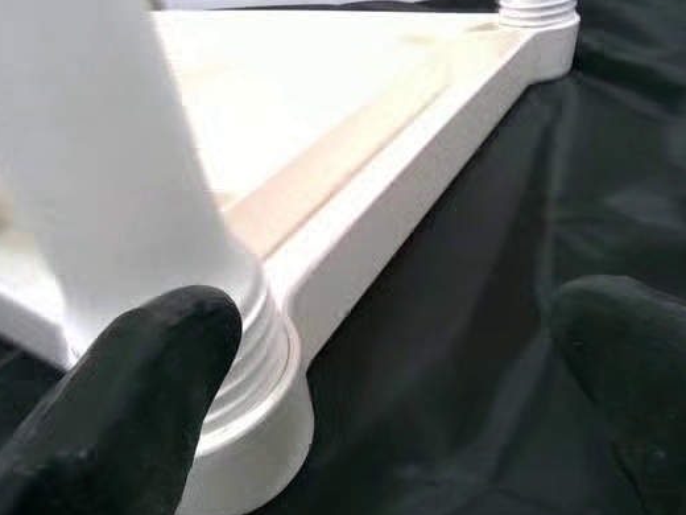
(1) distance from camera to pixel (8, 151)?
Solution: 9.4 cm
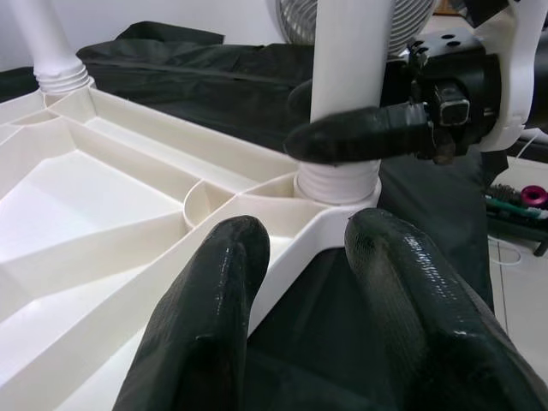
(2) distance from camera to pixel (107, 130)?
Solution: 34.1 cm
